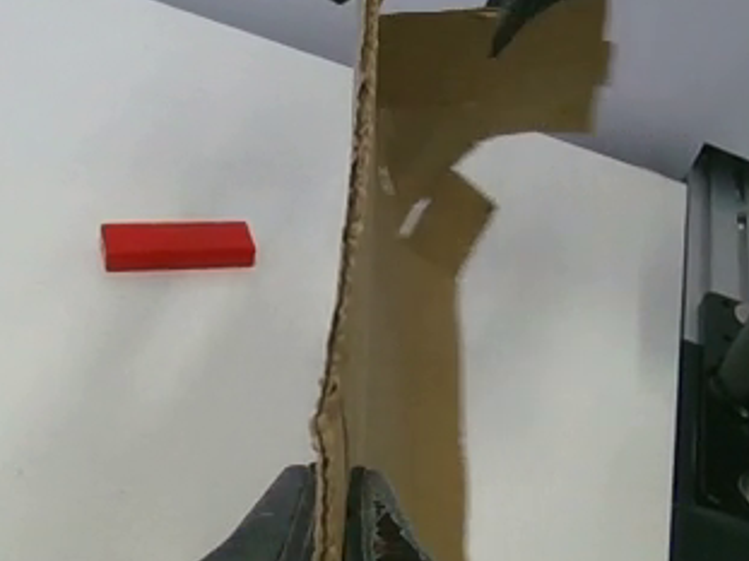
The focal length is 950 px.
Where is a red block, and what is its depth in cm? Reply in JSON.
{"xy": [203, 241], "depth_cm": 54.8}
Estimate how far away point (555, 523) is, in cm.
47.3
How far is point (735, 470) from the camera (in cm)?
52.1
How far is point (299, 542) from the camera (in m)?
0.107
